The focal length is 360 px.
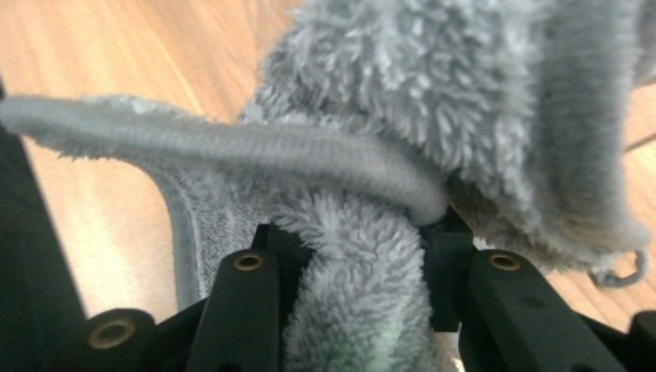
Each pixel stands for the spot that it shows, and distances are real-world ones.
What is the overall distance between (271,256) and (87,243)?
13.8 cm

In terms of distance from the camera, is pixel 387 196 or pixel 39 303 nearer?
pixel 387 196

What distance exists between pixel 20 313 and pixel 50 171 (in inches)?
3.95

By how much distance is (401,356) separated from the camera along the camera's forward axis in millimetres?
71

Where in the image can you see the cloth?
(434, 90)

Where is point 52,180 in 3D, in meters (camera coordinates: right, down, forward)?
(-0.138, -0.003, 0.177)

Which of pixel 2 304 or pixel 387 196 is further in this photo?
pixel 2 304

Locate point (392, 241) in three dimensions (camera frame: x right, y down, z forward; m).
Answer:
(0.013, 0.012, 0.076)

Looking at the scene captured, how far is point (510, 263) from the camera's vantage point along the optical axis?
7.3cm

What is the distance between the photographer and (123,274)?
16.3 cm

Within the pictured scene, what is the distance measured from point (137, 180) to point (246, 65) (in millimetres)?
83

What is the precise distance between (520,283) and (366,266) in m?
0.028

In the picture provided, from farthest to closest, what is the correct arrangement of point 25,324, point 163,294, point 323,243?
point 25,324
point 163,294
point 323,243

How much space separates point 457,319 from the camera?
77 mm

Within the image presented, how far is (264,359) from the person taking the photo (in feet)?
0.163

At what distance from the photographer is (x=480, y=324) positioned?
0.213ft

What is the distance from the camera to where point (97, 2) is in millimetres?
211

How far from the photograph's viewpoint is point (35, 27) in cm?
20.5
